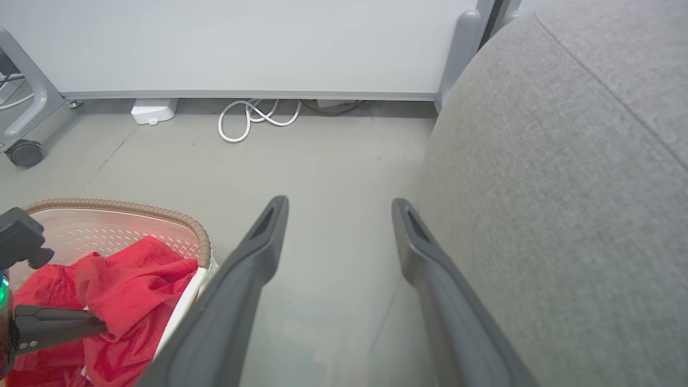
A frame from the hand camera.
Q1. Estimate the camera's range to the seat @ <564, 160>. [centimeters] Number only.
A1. 12.3

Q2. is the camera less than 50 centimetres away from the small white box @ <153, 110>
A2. no

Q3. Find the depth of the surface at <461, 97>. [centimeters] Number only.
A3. 24.0

